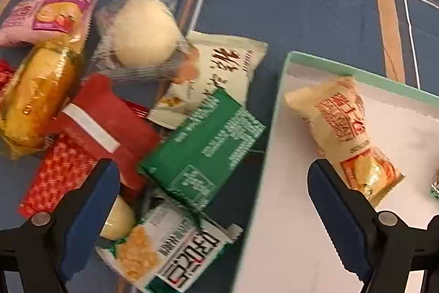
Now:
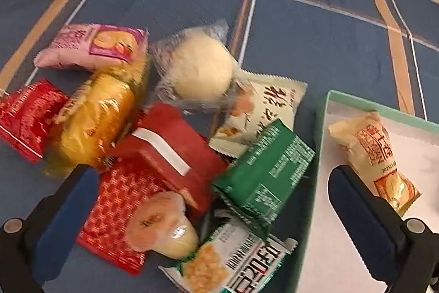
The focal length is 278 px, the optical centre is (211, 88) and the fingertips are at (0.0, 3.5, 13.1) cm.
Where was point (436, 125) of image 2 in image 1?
[429, 94]
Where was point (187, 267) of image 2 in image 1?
[120, 249]
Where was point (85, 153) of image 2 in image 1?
[23, 132]
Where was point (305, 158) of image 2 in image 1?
[251, 133]
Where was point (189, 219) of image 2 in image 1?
[124, 198]
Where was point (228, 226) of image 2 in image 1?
[160, 208]
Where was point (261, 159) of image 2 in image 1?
[193, 135]
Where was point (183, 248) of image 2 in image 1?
[112, 230]
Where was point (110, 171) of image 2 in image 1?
[52, 148]
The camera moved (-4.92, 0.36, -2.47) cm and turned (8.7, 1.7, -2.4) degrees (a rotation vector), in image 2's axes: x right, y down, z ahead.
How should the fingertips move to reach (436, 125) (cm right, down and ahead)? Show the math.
Same point in image 1: (429, 94)
Lens distortion: too large to triangulate
Depth ≈ 21.6 cm
Right of the camera ≈ 23.3 cm
Down from the camera ≈ 3.8 cm
From the fingertips = (right, down, depth) - fingertips = (23.3, 3.8, 21.6) - (0.0, 3.5, 13.1) = (23.3, 0.3, 8.5) cm
Would closing now pinch that exact spot? no
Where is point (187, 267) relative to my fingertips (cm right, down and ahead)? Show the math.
Same point in image 1: (120, 249)
Lens distortion: too large to triangulate
Depth ≈ 14.8 cm
Right of the camera ≈ -1.5 cm
Down from the camera ≈ 11.2 cm
From the fingertips = (right, down, depth) - fingertips = (-1.5, 11.2, 14.8) - (0.0, 3.5, 13.1) = (-1.5, 7.7, 1.7) cm
Would closing now pinch that exact spot? no
